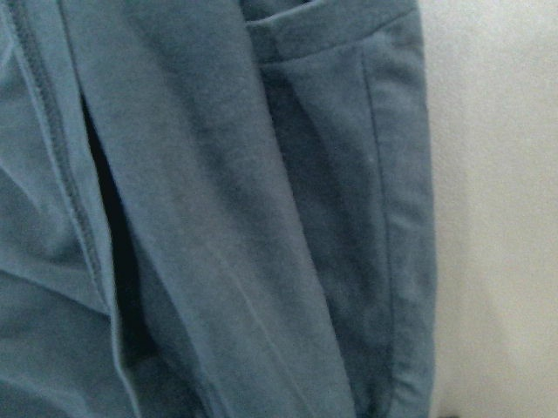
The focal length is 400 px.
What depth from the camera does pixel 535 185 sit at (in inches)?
4.62

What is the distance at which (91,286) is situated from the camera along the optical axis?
152 millimetres

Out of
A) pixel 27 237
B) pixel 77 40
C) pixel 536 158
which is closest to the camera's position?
pixel 536 158

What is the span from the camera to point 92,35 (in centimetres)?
13.6

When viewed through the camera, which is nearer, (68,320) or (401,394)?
(401,394)

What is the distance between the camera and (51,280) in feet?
0.515

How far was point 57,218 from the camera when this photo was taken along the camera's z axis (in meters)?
0.156

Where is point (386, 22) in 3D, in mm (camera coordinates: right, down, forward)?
(32, -56, 122)

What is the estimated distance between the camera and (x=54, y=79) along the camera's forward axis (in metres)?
0.143

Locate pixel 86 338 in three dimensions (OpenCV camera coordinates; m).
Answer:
(-0.077, 0.052, 0.160)

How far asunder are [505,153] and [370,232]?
46mm

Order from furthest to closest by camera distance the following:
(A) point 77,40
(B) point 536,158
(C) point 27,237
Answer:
(C) point 27,237, (A) point 77,40, (B) point 536,158

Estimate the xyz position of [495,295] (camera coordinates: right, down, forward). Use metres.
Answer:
(0.066, 0.027, 0.124)

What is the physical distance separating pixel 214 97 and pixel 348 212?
0.059 metres

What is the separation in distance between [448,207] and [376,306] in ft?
0.130

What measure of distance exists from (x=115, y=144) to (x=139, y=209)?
0.074 ft

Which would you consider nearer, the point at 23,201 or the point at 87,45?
the point at 87,45

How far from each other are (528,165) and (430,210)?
1.19 inches

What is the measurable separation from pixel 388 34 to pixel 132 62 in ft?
0.271

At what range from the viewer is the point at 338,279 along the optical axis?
139 millimetres

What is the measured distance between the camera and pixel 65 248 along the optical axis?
0.509ft

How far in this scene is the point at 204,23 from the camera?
0.134 meters
